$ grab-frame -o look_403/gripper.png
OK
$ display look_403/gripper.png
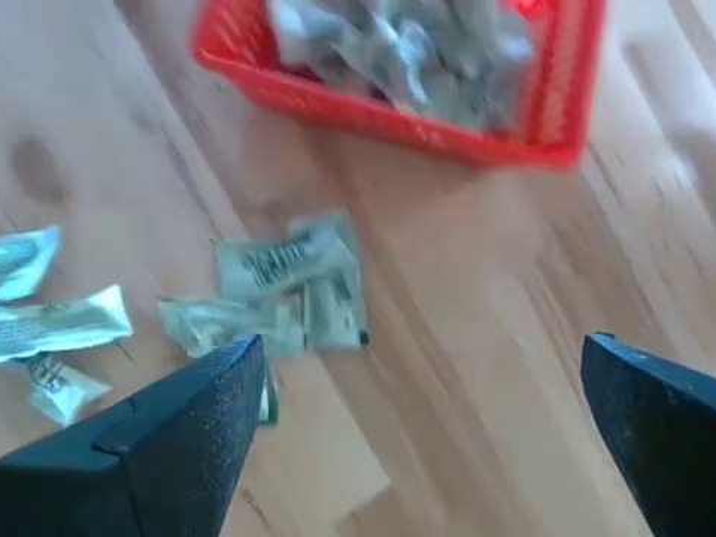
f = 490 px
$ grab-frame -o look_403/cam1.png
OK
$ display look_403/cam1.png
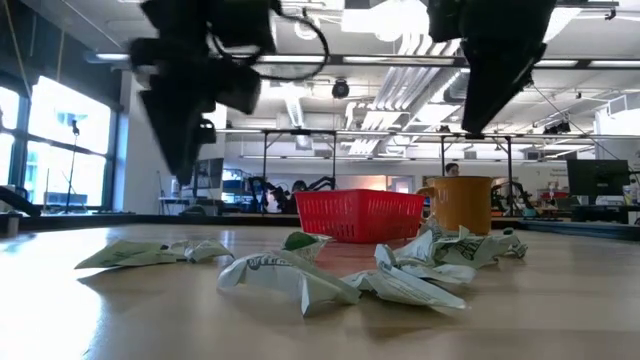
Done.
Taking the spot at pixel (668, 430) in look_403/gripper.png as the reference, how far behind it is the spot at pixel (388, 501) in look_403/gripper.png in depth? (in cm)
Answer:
approx. 14.9 cm
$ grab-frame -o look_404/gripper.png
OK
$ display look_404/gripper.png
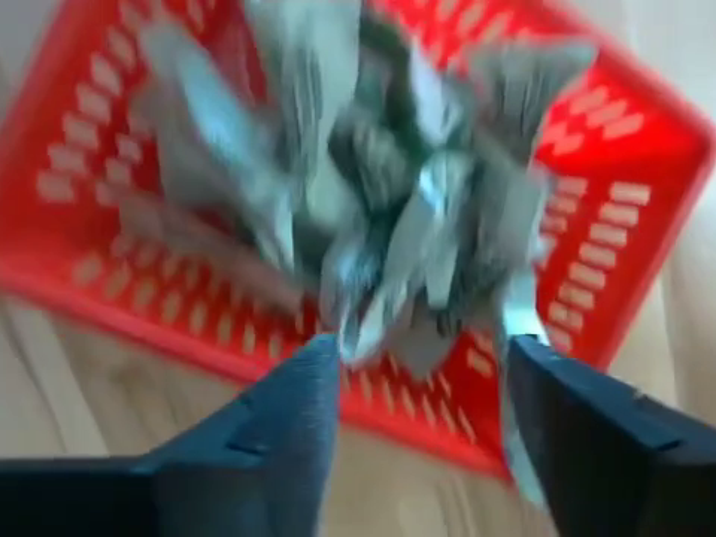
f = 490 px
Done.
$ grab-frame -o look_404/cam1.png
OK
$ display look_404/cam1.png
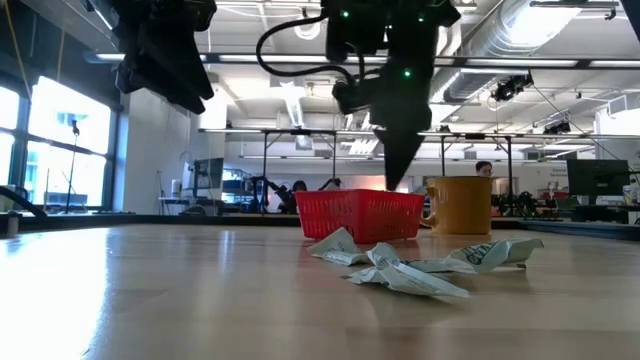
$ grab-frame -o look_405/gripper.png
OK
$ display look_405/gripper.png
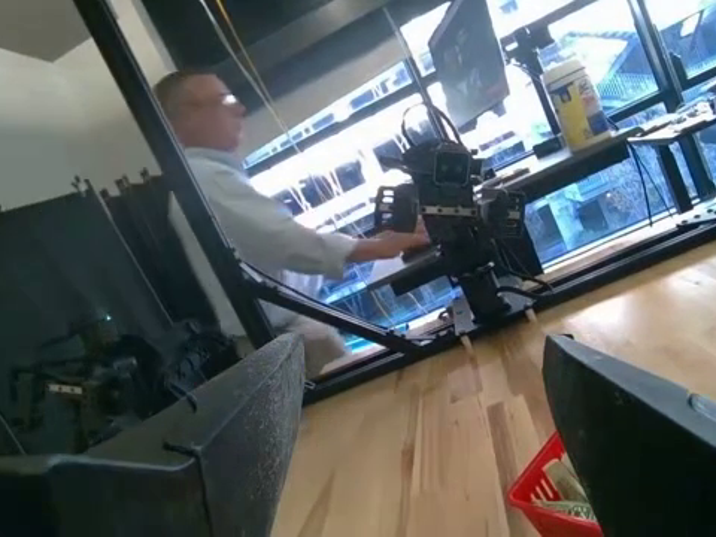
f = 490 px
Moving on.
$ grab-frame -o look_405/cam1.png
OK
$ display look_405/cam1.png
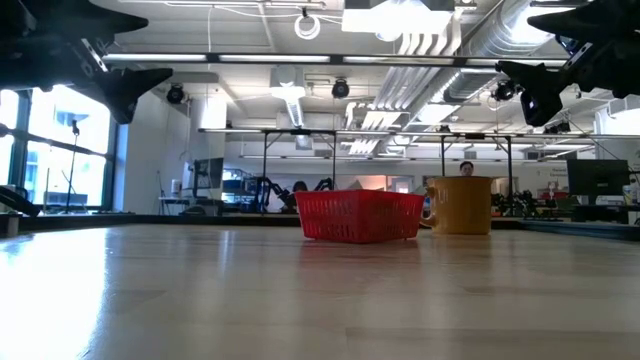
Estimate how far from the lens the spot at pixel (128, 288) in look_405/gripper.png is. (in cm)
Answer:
approx. 256.6 cm
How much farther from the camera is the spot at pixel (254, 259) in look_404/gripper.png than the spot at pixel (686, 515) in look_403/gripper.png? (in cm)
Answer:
6.3 cm
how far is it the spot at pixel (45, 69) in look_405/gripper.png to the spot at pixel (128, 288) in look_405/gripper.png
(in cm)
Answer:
approx. 174.2 cm
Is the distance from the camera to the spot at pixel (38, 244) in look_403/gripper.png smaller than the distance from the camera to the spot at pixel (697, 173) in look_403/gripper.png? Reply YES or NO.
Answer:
YES
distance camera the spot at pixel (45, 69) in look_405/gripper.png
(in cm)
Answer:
approx. 321.5 cm
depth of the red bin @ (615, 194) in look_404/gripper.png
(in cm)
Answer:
approx. 14.7 cm
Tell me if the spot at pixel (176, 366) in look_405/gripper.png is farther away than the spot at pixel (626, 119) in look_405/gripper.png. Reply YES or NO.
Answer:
NO
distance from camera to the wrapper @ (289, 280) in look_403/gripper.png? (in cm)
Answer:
approx. 22.0 cm
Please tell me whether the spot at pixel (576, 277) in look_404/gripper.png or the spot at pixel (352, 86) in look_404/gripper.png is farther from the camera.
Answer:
the spot at pixel (576, 277) in look_404/gripper.png
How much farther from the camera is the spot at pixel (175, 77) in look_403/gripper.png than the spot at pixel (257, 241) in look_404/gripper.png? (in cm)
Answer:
9.3 cm
